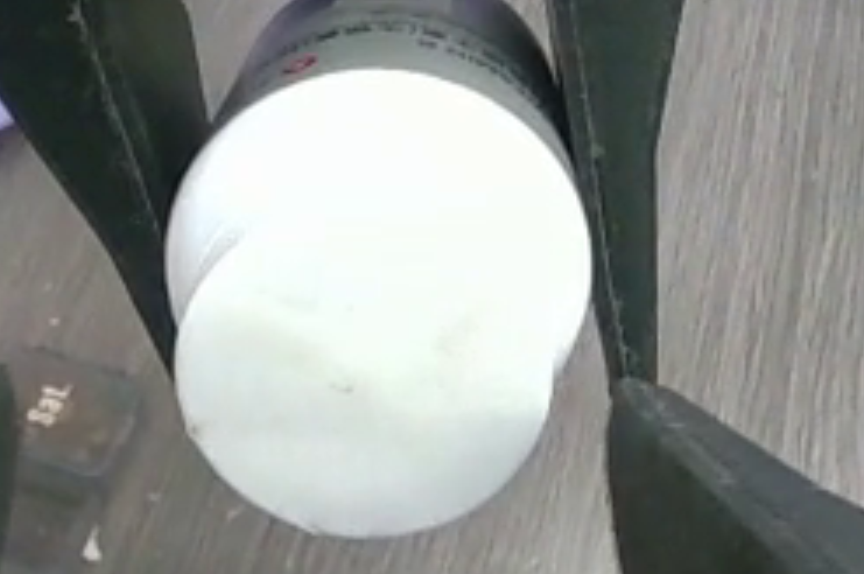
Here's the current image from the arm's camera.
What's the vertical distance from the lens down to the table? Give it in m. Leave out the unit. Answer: 0.323
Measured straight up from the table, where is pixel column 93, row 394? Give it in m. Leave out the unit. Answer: 0.021
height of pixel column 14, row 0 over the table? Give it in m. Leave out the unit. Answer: 0.213
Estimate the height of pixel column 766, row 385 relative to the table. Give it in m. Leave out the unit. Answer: 0.000
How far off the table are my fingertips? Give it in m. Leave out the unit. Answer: 0.191
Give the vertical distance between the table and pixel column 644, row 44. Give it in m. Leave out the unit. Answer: 0.203
